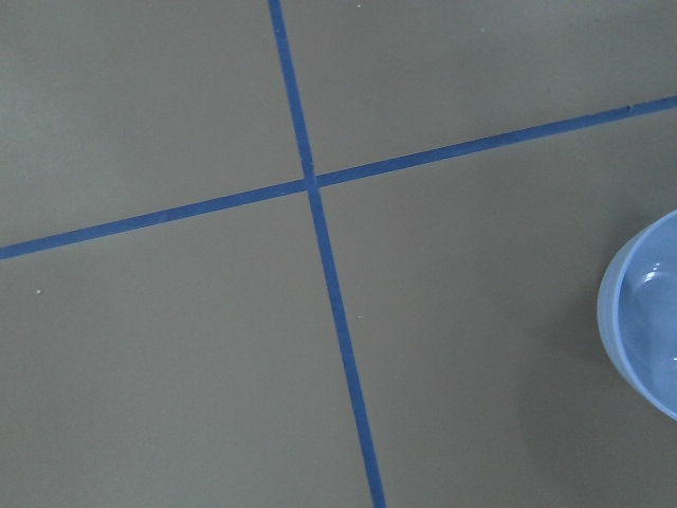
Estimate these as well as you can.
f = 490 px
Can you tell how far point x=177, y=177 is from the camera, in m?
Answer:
0.398
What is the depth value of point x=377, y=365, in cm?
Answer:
38.7
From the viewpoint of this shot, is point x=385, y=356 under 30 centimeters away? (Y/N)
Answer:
N
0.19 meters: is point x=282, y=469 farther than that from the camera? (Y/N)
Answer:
Y
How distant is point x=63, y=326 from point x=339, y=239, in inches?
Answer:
9.1
